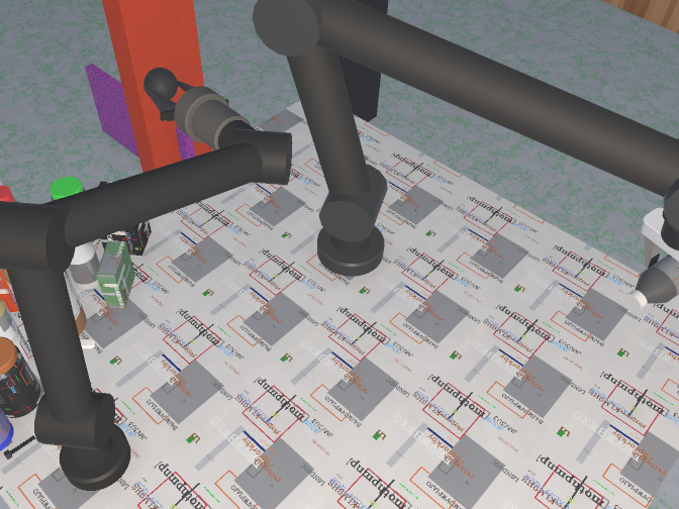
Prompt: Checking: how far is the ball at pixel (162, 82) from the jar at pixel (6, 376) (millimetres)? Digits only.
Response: 518

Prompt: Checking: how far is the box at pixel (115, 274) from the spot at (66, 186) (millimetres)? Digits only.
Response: 197

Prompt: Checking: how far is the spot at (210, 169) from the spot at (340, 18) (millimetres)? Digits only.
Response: 269

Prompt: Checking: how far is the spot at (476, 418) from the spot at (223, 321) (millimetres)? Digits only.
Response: 449

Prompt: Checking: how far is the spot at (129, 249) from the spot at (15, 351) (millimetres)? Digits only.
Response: 335

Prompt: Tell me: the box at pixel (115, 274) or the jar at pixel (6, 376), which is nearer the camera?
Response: jar

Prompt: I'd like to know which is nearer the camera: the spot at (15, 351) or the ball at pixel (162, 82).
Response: spot at (15, 351)

